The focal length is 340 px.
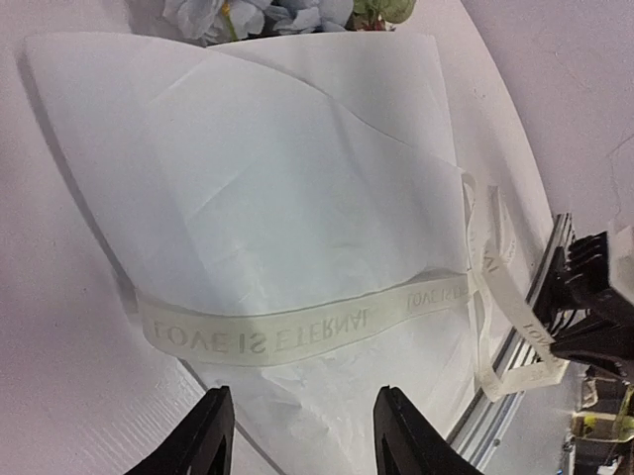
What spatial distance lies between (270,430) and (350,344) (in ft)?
0.20

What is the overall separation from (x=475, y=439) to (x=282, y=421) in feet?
0.93

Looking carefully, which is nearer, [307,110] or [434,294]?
[307,110]

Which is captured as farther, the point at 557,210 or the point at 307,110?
the point at 557,210

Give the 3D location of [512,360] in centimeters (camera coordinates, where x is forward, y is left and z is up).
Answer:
(35.6, -26.1, -16.5)

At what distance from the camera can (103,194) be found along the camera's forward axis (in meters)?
0.12

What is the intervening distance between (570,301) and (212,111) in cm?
56.1

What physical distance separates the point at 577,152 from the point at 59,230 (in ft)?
2.35

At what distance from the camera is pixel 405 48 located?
19.9 centimetres

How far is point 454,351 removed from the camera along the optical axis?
0.24 meters

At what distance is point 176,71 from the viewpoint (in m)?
0.12

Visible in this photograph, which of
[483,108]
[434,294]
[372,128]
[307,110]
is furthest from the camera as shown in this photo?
[483,108]

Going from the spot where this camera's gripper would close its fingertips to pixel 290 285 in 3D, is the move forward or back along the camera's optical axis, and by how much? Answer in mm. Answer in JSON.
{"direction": "forward", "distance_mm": 52}

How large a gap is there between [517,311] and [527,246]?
10.99 inches

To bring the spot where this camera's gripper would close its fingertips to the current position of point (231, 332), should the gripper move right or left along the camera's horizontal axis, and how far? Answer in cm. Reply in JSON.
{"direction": "left", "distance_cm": 3.2}

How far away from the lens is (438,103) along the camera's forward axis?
0.787 feet

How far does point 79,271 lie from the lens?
0.14m

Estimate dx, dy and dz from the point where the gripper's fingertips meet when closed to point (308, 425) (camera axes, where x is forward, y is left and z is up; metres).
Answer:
(0.059, 0.000, -0.047)

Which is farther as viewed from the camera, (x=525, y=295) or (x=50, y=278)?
(x=525, y=295)

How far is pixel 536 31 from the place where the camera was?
16.50 inches

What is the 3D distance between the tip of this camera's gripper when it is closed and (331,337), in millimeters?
66

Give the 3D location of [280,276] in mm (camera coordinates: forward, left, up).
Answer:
(143, 12, -19)

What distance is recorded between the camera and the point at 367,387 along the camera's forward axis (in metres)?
0.18

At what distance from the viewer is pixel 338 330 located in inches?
6.38

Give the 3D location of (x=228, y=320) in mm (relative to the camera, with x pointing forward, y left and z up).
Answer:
(131, 33, -36)

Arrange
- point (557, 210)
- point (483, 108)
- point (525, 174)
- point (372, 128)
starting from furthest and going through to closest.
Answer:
point (557, 210)
point (525, 174)
point (483, 108)
point (372, 128)

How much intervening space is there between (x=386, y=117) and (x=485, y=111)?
30.9 cm
